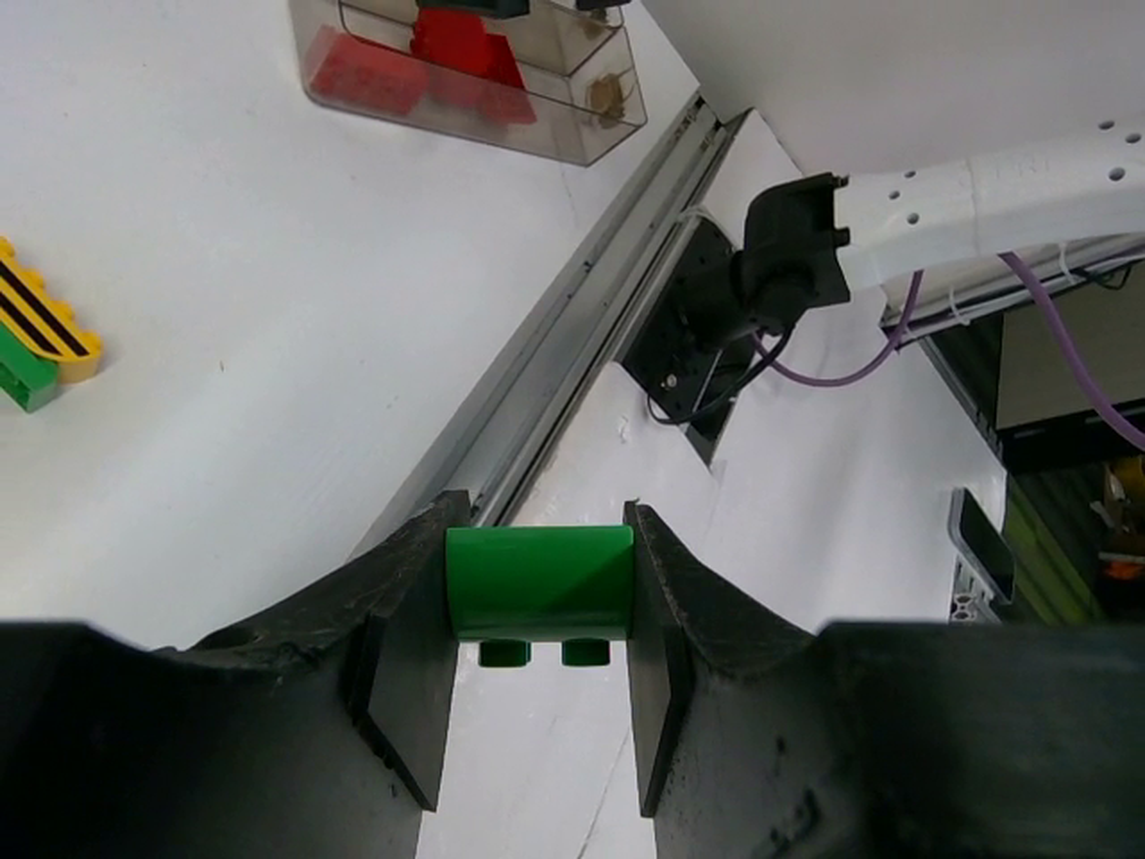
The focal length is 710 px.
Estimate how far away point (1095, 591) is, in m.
3.89
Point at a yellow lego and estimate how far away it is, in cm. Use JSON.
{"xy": [38, 321], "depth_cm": 27.5}
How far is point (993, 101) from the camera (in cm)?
62.9
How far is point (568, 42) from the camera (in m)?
0.56
